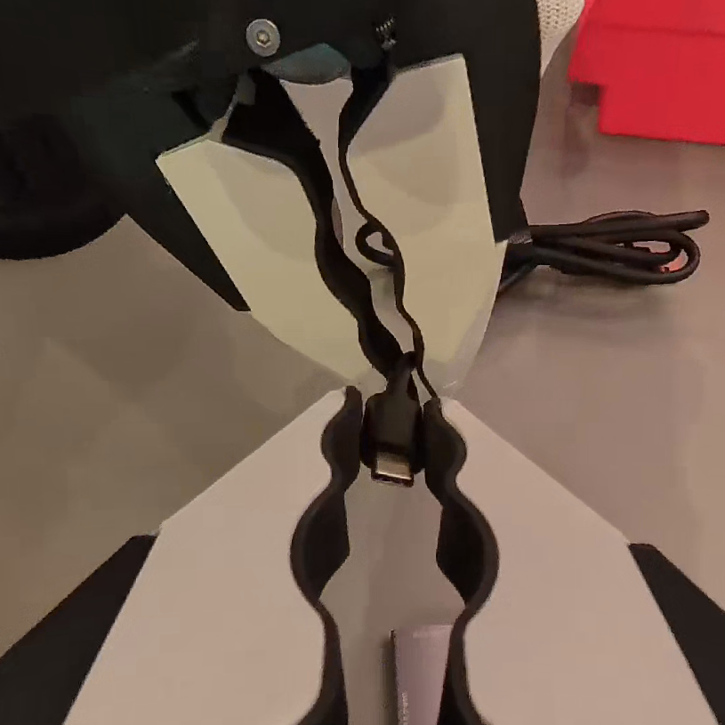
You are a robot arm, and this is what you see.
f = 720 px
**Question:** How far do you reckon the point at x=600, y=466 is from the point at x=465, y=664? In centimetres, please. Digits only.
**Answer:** 18.3

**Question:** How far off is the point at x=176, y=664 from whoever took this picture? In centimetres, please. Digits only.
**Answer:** 7.3

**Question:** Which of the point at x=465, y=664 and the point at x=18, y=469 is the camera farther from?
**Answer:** point at x=18, y=469

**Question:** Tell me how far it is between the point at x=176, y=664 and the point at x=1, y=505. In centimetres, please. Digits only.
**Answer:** 20.1

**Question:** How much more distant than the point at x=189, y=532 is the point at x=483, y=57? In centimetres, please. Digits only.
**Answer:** 4.4

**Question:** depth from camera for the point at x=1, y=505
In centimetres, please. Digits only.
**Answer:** 24.5

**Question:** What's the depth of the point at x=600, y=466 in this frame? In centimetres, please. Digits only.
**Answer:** 24.0

